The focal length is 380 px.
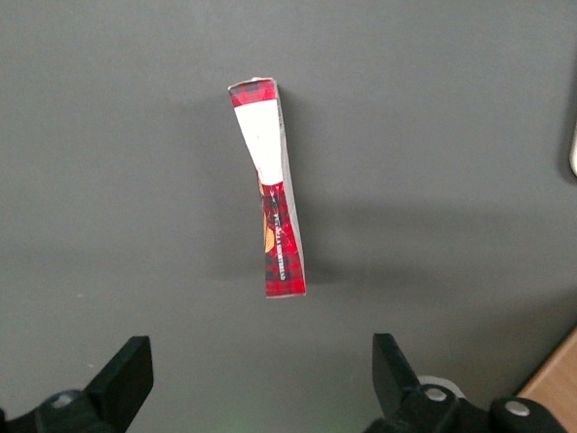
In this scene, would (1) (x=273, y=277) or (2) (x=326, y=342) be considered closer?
(1) (x=273, y=277)

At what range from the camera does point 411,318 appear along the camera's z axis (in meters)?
0.49

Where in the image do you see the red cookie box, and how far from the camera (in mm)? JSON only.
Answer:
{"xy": [272, 192], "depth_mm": 360}

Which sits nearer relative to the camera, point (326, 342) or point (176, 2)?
point (176, 2)

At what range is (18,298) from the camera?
0.51 meters

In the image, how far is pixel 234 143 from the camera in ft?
1.45

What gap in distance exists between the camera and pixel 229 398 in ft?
1.78

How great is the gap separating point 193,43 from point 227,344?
0.38 meters

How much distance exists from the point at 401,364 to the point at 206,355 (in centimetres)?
45.5

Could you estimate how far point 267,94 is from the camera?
348 millimetres

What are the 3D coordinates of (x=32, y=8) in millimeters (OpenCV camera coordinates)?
(-276, -224, 405)

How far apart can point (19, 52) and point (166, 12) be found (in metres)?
0.17

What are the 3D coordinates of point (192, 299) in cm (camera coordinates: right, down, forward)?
(-12.8, 11.1, 50.0)

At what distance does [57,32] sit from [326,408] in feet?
1.91

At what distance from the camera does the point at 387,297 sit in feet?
1.60

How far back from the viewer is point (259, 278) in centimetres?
48.9

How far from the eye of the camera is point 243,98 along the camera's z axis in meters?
0.35

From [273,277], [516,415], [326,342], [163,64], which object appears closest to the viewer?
[516,415]
